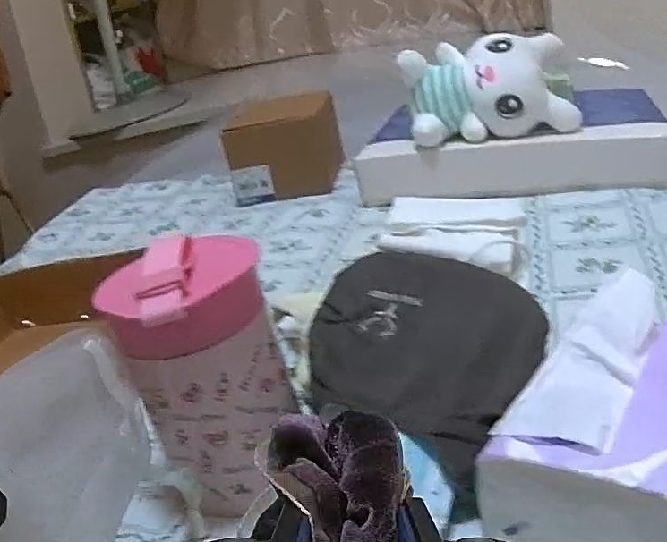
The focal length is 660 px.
Looking at point [591, 352] and point [4, 360], the one further back is point [4, 360].
The camera is separated from point [415, 453] by 31.7 centimetres.
Measured point to point, point [415, 453] and point [397, 102] are 99.2 centimetres apart.
Along the camera's viewing axis, point [397, 102] is 122.0 centimetres out.
Out of point [94, 110] and point [452, 224], the one further from the camera is point [94, 110].
Point [8, 234] appears at a camera distance of 185.1 centimetres.
In the real scene, point [452, 224] and point [94, 110] are separated by 195.6 centimetres, point to point.
